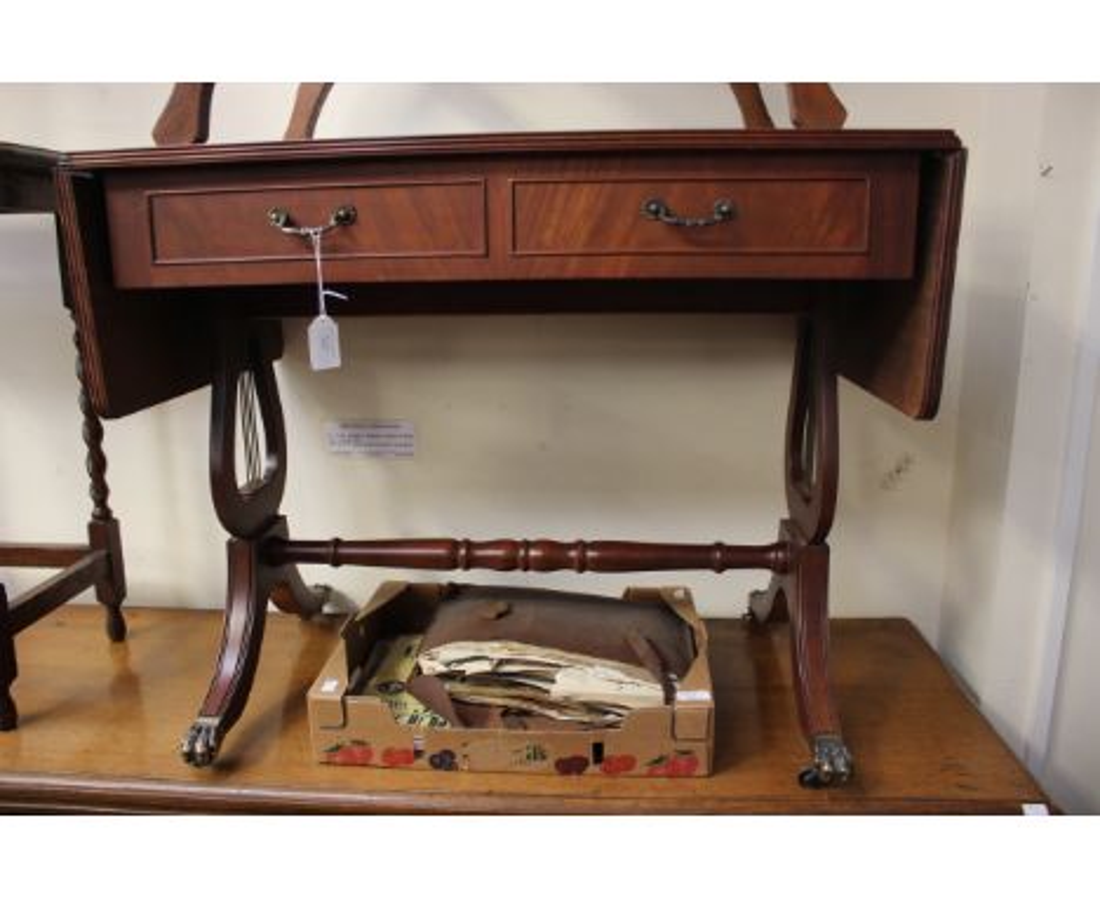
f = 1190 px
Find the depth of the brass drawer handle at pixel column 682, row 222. Around 1.239 m
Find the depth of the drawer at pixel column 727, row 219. Around 1.248 m
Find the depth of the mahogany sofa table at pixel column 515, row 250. Around 1.265 m
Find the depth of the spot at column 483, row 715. Around 1.416 m
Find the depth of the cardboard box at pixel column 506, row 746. Around 1.374 m
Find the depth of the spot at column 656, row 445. Around 1.768 m
